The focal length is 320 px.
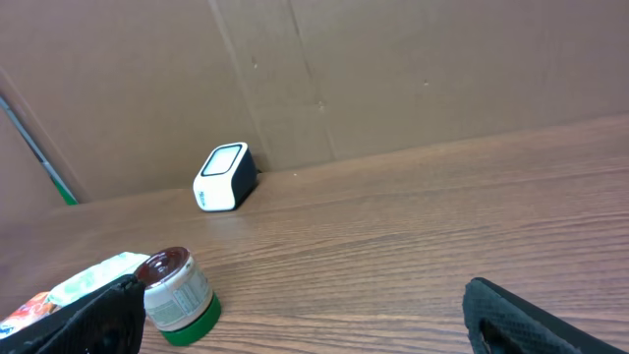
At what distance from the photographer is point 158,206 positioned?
710 mm

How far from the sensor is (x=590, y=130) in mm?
478

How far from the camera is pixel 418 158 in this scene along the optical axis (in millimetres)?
556

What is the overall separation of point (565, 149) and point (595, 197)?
0.12m

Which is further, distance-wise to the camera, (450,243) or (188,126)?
(188,126)

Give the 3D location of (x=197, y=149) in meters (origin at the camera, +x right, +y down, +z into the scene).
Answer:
(-0.267, -0.060, 0.742)

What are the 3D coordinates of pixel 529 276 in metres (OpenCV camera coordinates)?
(0.199, 0.092, 0.288)

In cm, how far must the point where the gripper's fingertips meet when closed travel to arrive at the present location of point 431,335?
22.2

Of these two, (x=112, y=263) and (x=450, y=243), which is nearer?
(x=450, y=243)

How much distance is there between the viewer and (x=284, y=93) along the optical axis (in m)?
0.62

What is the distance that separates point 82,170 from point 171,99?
43.2 cm

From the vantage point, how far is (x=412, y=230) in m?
0.39

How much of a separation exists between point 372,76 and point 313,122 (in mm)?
144

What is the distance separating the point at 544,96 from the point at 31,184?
128.2cm

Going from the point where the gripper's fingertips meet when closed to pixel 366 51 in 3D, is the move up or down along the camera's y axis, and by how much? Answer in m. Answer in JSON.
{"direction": "up", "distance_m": 0.247}

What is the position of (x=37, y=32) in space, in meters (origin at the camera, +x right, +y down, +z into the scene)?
(-0.610, -0.318, 0.704)

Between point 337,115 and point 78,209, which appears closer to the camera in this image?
point 337,115

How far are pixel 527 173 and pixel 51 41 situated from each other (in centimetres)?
96.3

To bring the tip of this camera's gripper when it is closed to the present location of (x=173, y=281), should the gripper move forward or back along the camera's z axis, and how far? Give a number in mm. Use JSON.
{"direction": "forward", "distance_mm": 212}

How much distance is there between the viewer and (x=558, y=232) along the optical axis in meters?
0.32

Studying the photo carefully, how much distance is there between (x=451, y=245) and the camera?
0.35 meters

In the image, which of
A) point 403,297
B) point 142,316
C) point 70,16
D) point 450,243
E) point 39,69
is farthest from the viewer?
point 39,69

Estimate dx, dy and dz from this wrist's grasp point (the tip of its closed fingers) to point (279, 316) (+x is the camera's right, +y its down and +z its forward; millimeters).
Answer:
(-33, 112, 237)

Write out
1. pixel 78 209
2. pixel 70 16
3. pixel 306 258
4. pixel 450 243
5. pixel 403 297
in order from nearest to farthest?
pixel 403 297, pixel 450 243, pixel 306 258, pixel 70 16, pixel 78 209

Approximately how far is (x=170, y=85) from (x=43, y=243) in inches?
18.33

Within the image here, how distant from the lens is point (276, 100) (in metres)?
0.63

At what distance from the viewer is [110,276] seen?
0.41 m
